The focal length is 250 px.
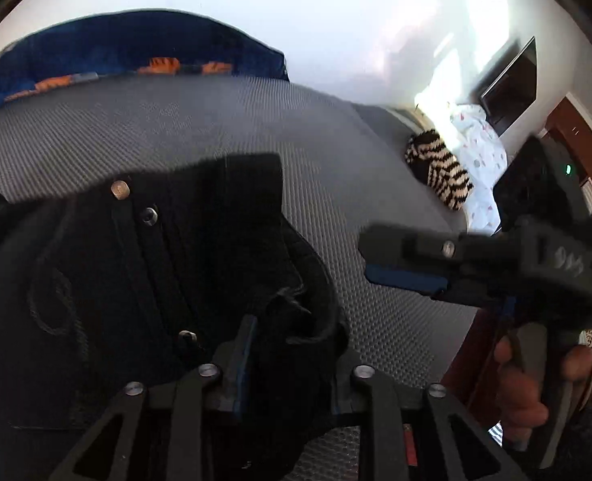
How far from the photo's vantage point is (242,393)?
64 mm

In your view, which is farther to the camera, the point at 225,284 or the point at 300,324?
the point at 225,284

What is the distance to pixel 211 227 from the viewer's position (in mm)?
129

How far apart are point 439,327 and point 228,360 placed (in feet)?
0.876

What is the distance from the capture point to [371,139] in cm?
50.2

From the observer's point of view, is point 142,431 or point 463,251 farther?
point 463,251

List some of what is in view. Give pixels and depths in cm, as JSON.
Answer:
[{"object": "metal button", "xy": [120, 189], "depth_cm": 11.6}, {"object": "black pants", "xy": [191, 245], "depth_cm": 12.5}]

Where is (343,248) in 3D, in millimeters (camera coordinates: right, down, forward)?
(45, 8, 239)

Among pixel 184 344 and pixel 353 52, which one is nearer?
pixel 184 344

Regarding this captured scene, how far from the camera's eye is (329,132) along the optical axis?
1.325ft

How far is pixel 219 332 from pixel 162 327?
0.102ft

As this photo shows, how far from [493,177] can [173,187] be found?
1203 millimetres

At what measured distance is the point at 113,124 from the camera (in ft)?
0.665

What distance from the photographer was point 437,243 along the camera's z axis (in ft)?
0.301

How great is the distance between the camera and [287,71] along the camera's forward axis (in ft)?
1.599

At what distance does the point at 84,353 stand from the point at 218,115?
0.982 ft

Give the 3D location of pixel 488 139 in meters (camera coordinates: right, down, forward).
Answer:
(0.899, -0.499, 0.854)

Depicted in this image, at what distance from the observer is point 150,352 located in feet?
0.345
